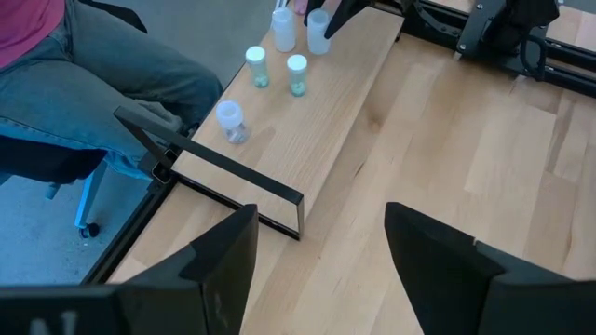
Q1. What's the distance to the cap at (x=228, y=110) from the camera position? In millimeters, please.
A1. 369

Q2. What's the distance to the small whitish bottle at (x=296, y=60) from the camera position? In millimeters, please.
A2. 396

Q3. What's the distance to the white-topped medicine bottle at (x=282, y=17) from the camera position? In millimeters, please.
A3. 433

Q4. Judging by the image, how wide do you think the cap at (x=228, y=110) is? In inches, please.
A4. 1.2

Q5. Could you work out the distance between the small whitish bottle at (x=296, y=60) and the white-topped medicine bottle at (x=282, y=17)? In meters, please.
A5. 0.089

